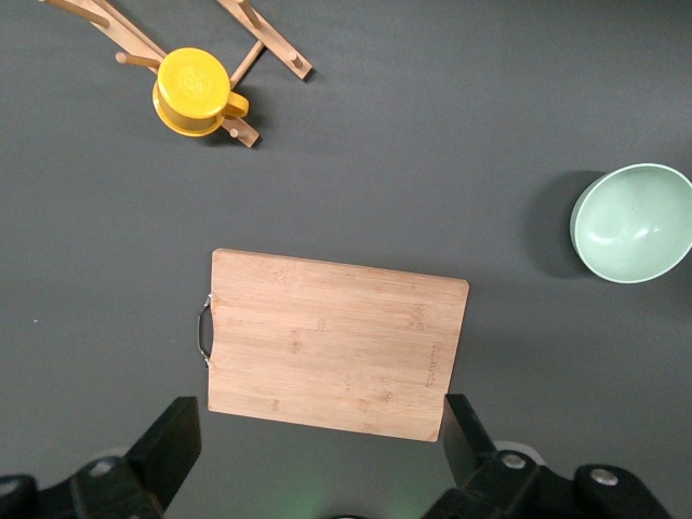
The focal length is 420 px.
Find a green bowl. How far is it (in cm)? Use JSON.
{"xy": [630, 226], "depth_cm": 50.7}
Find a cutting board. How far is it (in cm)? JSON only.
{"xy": [322, 345], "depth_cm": 56.4}
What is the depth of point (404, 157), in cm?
50.9
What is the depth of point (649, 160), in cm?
49.5
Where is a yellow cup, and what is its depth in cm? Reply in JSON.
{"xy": [193, 97], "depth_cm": 40.1}
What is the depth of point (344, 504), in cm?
63.8
